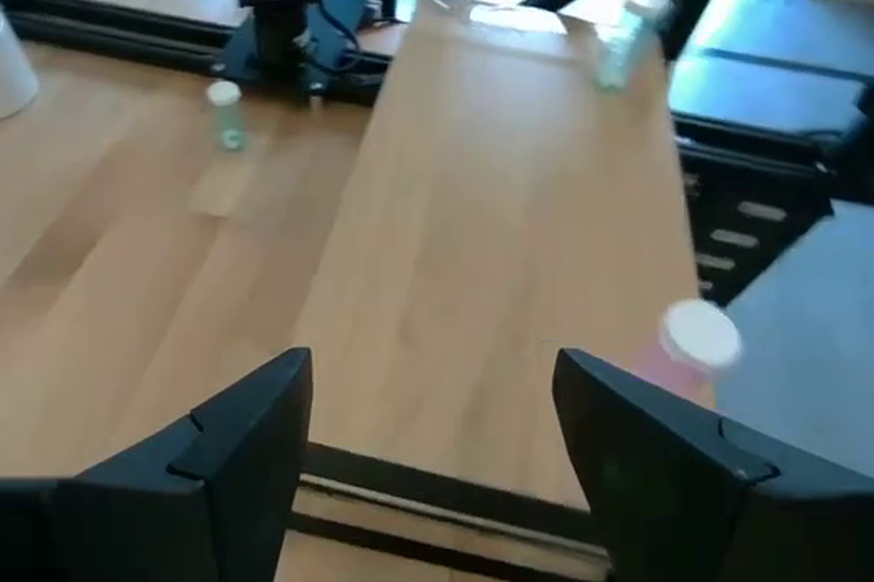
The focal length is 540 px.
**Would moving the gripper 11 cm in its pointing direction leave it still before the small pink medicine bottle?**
no

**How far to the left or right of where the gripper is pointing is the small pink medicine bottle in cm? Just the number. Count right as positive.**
+10.0

